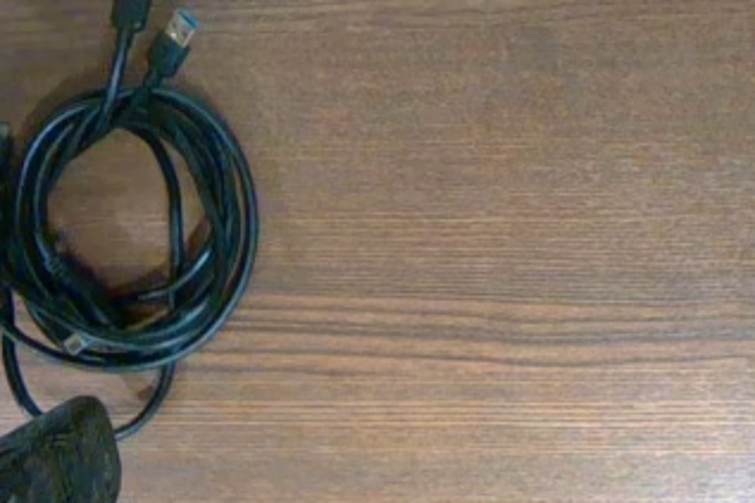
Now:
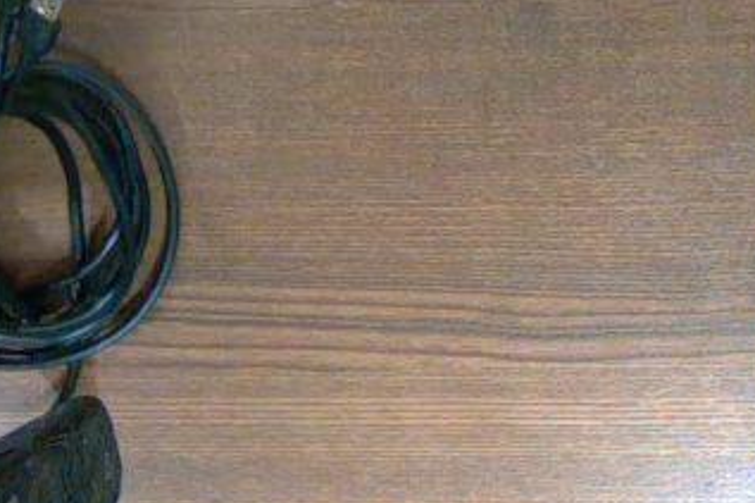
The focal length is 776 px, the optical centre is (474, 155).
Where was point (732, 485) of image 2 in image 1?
[725, 485]
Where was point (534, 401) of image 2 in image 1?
[534, 404]
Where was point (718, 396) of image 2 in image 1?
[710, 400]
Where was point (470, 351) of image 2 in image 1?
[473, 356]
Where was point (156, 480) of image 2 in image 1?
[171, 480]
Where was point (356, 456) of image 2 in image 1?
[363, 457]
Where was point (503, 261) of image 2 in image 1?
[504, 269]
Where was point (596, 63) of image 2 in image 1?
[592, 83]
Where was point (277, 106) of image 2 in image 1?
[291, 123]
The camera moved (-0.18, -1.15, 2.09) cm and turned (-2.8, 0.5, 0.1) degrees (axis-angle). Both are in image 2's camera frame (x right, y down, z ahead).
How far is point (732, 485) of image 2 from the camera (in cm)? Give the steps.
In image 1: (725, 485)
Lens distortion: small
Without the rotation = (725, 485) rotated by (2.8, -0.5, -0.1) degrees = (713, 440)
Disparity in y = 440 − 485 = -45 px
Pixels from centre = 440 − 155 = 285 px
Depth = (focal length × move down − pixels from centre × move ahead) / disparity = (776 × (-1.15) − 285 × 2.09) / (-45) = (-892.4 − 595.65) / (-45) = -1488.05 / (-45) = 33.1 cm
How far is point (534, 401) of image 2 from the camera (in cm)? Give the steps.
In image 1: (534, 404)
Lens distortion: small
Without the rotation = (534, 404) rotated by (2.8, -0.5, -0.1) degrees = (527, 363)
Disparity in y = 363 − 401 = -38 px
Pixels from centre = 363 − 155 = 208 px
Depth = (focal length × move down − pixels from centre × move ahead) / disparity = (776 × (-1.15) − 208 × 2.09) / (-38) = (-892.4 − 434.72) / (-38) = -1327.12 / (-38) = 34.9 cm
